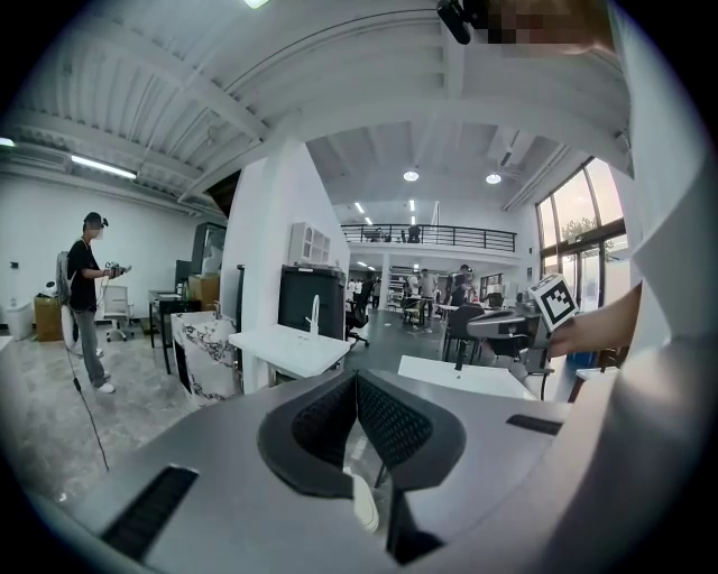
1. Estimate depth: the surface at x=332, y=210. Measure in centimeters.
414 cm.
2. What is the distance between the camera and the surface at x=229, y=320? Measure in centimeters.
130 cm.
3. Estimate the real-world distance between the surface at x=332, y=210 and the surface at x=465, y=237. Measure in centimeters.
553 cm.
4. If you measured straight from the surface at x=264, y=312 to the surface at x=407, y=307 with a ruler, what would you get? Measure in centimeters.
380 cm.
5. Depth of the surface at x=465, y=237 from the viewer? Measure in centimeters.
617 cm.
